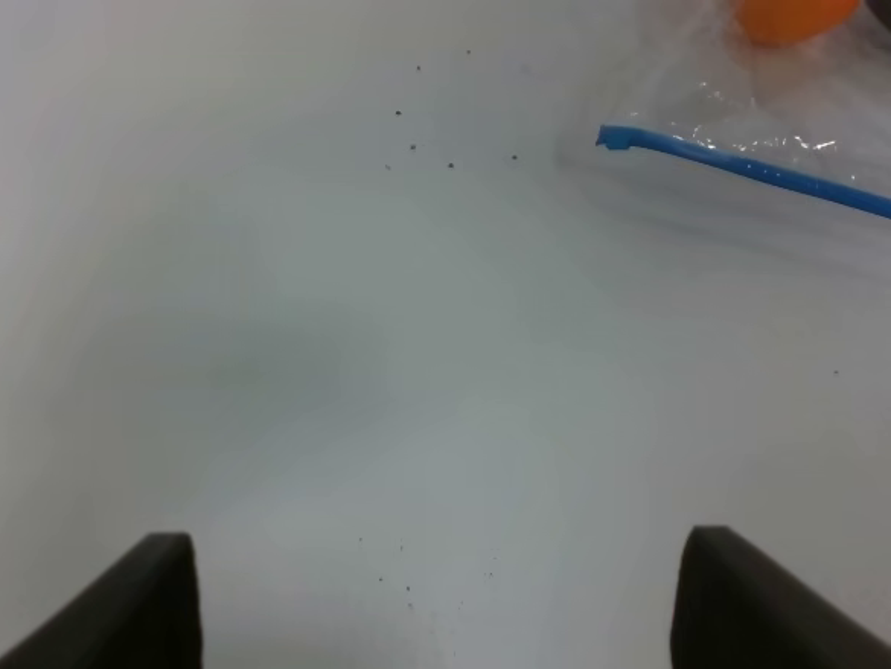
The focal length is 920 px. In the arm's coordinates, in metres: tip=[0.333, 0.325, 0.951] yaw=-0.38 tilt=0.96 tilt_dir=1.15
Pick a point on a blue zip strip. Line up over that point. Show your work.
Blue zip strip: at (614, 137)
Going straight down, the gripper lands: below the image
Error right in the image ≈ 0.115 m
Error up in the image ≈ 0.317 m
Image right, in the arm's axes = (cos(yaw), sin(yaw)) = (cos(-0.38), sin(-0.38)) = (0.929, -0.371)
Image up, in the arm's axes = (-sin(yaw), cos(yaw)) = (0.371, 0.929)
Move = error right × image right + error up × image up = 0.115 × (0.929, -0.371) + 0.317 × (0.371, 0.929) = (0.224, 0.252) m
Goal = tip + move = (0.333, 0.325) + (0.224, 0.252) = (0.557, 0.577) m
Length of the move = √(0.224² + 0.252²) = 0.337 m
Lined up to begin with (within 0.02 m)? 0.337 ≥ 0.02, so no
